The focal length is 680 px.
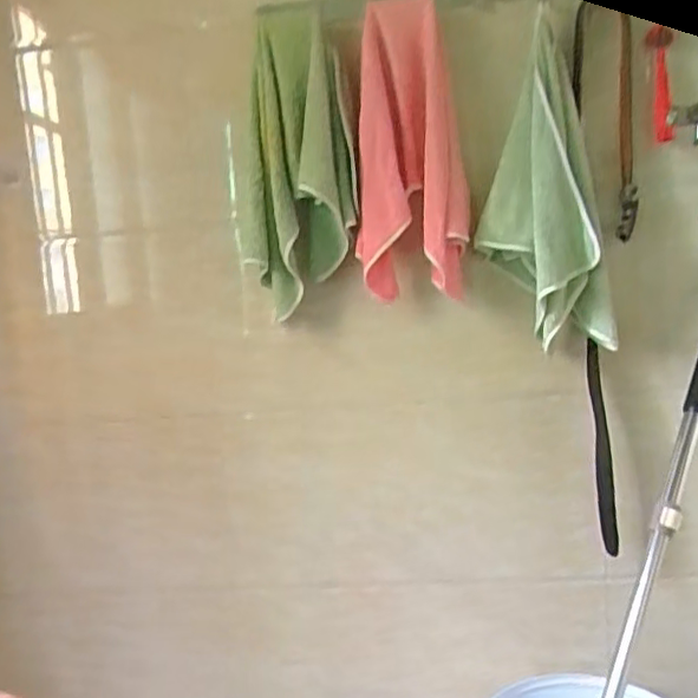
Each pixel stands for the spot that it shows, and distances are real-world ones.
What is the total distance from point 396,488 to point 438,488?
0.066m

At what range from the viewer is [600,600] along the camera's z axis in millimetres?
1057

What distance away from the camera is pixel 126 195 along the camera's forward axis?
3.521ft

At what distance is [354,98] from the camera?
1.042 meters

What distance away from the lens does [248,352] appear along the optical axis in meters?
1.077

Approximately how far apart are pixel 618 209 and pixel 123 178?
0.764 m

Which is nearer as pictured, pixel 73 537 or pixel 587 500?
pixel 587 500

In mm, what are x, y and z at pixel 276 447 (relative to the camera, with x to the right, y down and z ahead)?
(-115, 156, 1082)

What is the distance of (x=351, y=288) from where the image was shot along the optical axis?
1020 millimetres

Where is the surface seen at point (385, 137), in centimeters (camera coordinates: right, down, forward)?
(5.7, -32.9, 107.5)

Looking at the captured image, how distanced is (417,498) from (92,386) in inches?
22.17

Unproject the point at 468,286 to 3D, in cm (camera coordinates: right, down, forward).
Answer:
(17.7, -9.3, 102.4)

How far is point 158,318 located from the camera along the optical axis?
1108mm

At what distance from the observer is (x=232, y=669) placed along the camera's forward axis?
1138 millimetres

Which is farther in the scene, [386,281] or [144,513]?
[144,513]

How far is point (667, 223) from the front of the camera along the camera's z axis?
1.030 meters

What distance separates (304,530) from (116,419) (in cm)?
36.1

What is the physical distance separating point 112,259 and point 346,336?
1.308 ft

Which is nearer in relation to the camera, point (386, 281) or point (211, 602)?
point (386, 281)

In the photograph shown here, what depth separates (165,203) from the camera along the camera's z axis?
41.11 inches

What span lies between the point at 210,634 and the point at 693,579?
775mm
